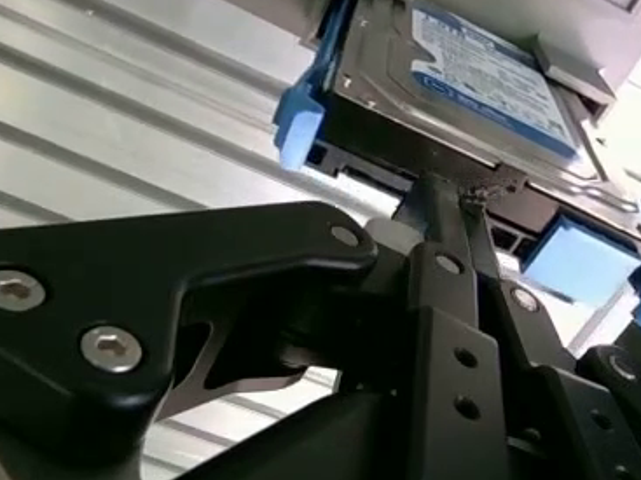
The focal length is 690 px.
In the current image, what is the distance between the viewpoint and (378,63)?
194 millimetres

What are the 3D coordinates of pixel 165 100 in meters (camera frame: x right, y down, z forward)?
(-0.074, -0.067, 0.341)

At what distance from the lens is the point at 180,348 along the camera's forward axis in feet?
0.317

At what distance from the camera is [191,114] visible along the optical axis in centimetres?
34.3

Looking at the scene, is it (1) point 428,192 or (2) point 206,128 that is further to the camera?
(2) point 206,128

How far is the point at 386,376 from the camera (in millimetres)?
103

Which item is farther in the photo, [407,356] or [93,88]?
[93,88]

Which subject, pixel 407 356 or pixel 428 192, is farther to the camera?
pixel 428 192

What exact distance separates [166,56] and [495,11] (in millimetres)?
151

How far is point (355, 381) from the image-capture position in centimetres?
11.0

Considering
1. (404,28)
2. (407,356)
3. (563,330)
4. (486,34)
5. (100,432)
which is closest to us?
(100,432)

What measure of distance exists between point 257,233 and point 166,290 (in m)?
0.022

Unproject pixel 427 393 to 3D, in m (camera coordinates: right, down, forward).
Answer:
(0.013, 0.018, 0.080)

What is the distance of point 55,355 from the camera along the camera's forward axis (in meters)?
0.072

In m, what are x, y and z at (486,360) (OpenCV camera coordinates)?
(0.023, 0.016, 0.092)

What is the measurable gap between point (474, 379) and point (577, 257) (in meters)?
0.106

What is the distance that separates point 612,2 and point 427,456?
0.264 m

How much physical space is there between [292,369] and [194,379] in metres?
0.016

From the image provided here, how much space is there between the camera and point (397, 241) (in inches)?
5.13

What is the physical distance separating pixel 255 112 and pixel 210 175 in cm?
4.3

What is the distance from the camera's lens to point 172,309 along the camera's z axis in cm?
8.4

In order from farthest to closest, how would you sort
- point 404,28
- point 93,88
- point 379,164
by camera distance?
point 93,88, point 404,28, point 379,164

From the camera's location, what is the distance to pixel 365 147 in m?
0.175
